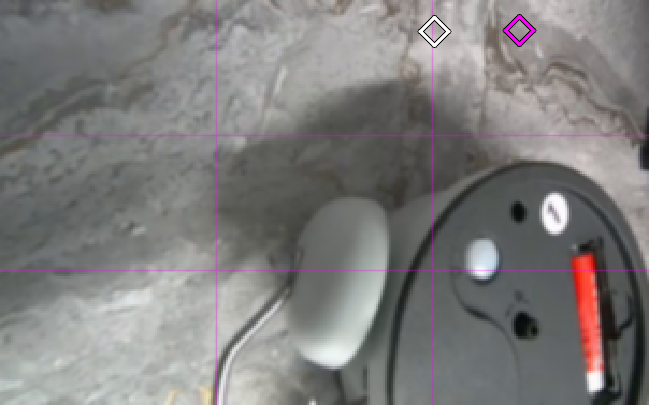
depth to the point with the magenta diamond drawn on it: 226 millimetres.
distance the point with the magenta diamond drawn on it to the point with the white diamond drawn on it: 49 millimetres.
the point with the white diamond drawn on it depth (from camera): 207 millimetres.
